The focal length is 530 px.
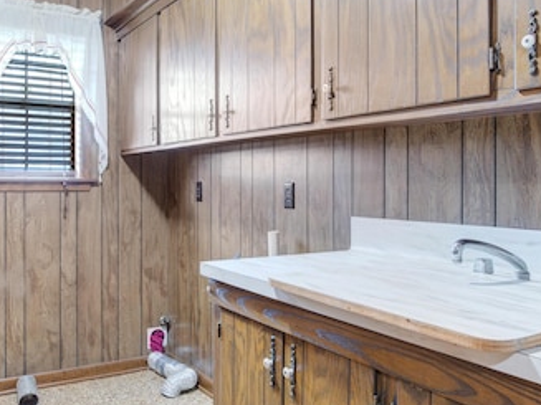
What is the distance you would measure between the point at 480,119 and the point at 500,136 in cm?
9

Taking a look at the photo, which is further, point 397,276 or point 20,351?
point 20,351

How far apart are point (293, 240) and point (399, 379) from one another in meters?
1.34

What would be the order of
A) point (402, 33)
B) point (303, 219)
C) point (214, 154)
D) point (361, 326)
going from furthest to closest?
point (214, 154) > point (303, 219) > point (402, 33) > point (361, 326)

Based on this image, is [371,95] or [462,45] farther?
[371,95]

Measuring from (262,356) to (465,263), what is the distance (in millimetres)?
672

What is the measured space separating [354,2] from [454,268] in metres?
0.86

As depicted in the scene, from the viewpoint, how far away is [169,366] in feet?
11.0

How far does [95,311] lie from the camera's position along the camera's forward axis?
3541 millimetres

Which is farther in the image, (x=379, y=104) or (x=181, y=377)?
(x=181, y=377)

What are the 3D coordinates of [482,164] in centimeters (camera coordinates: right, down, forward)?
(63, -11, 164)

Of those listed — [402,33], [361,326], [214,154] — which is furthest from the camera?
[214,154]

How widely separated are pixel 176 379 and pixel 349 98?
86.6 inches

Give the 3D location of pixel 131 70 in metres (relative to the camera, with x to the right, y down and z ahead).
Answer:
(-0.89, -0.85, 3.37)

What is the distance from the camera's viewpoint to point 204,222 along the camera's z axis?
3.24 metres

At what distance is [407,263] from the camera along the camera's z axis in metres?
1.75

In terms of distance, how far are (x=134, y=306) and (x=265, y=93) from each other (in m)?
2.19

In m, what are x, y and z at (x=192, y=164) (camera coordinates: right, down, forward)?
(-0.50, -0.24, 3.37)

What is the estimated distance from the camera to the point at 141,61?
3221mm

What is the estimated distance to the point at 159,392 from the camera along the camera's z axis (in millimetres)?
3238

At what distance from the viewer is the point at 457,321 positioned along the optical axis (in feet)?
3.23

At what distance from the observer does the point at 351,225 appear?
2093 millimetres

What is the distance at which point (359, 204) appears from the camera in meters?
2.08
